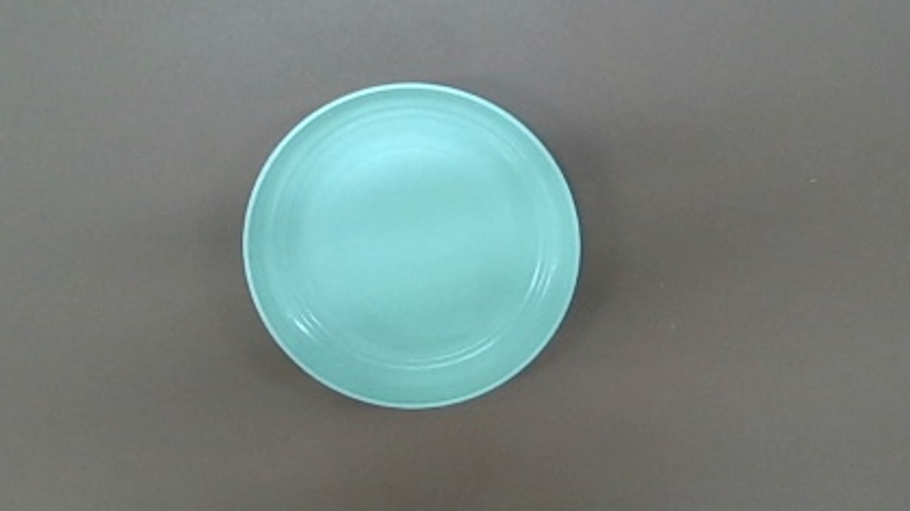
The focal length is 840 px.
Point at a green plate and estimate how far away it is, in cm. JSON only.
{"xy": [410, 228], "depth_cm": 51.4}
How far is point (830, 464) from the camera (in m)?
0.571
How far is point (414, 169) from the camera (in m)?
0.504
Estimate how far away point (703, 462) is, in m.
0.566
